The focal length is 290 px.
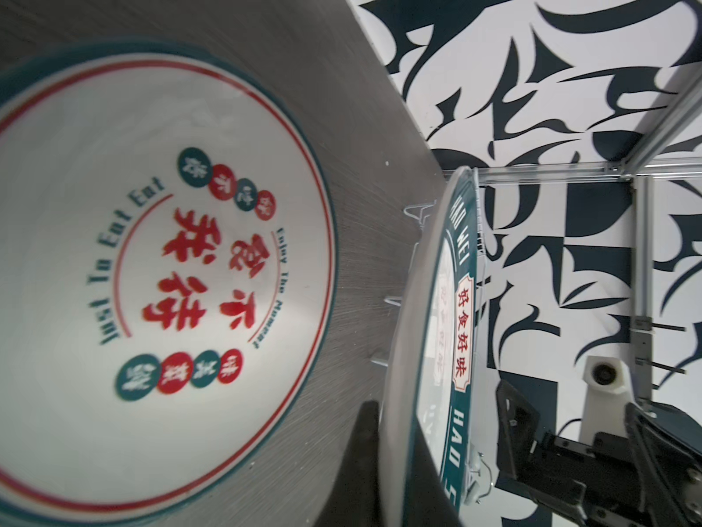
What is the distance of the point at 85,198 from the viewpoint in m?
0.123

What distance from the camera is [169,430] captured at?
156 millimetres

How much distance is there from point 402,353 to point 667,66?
22.55 inches

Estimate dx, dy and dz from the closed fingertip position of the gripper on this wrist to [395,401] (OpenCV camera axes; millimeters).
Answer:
(1, -16, -24)

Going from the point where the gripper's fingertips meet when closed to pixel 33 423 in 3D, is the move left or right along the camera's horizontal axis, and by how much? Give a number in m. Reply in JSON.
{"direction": "left", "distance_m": 0.114}

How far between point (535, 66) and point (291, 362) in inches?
19.24

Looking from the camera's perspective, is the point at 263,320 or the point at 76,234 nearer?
the point at 76,234

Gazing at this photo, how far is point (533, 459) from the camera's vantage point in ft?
0.892

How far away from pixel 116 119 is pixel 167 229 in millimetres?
46

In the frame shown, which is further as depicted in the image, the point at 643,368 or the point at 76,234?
the point at 643,368

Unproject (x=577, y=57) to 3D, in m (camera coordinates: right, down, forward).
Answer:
(0.316, -0.268, 0.366)

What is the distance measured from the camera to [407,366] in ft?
0.238

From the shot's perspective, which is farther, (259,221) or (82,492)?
(259,221)

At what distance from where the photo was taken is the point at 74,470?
120mm

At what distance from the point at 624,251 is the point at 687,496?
23.99 inches

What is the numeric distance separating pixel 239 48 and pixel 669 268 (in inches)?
33.95

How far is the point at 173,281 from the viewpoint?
155mm

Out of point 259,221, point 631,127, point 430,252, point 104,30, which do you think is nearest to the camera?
point 430,252

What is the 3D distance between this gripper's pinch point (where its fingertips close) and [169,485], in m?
0.114

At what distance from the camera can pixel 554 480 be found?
0.241 metres

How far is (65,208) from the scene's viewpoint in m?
0.118

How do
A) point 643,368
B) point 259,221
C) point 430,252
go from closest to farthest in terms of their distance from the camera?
point 430,252
point 259,221
point 643,368

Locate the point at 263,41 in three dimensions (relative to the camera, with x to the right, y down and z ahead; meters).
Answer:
(-0.061, -0.148, 0.213)

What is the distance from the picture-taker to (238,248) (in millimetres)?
187

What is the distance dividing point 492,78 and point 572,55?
0.106m

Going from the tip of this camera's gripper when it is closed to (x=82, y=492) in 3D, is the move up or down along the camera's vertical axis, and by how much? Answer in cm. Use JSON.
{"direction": "down", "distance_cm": 2.9}

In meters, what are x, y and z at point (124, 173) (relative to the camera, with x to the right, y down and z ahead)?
(-0.093, -0.035, 0.132)
